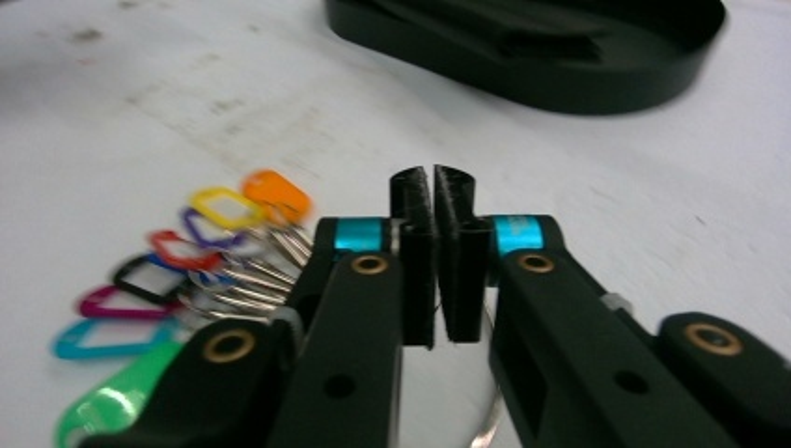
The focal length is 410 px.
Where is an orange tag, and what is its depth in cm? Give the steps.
Pixel: (267, 189)
Edge pixels: (265, 210), (288, 181)
Size in pixels = sqrt((288 - 265)^2 + (210 - 181)^2) = 37 px
True size: about 2.0 cm
Depth = focal length * true size / size in pixels = 410 * 2.0 / 37 = 22.2 cm
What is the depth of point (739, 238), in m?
0.17
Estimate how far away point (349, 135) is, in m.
0.24
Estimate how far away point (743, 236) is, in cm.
17.2
